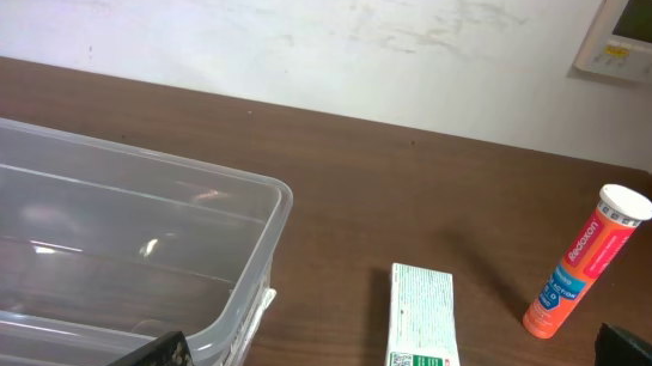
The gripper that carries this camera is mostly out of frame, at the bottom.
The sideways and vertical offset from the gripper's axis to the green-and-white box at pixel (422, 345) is 1.2 inches right and 4.5 inches down.
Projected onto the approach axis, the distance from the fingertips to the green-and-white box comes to 4.9 inches.
